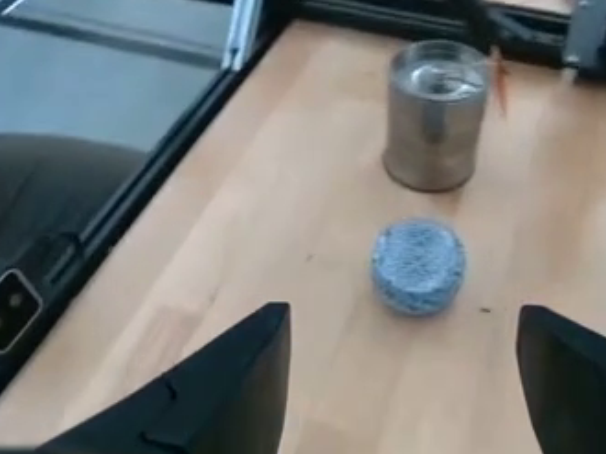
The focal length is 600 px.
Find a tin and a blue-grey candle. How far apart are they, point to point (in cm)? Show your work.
Tin: pixel (436, 118), depth: about 42.7 cm
Blue-grey candle: pixel (417, 265), depth: about 38.4 cm
Gap across the image: about 10.4 cm
Depth gap = 42.7 - 38.4 = 4.3 cm
Total distance = sqrt(gap across the image^2 + depth gap^2) = sqrt(10.4^2 + 4.3^2) = 11.3 cm
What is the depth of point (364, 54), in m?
0.606
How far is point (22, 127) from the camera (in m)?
1.782
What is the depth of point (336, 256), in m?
0.440
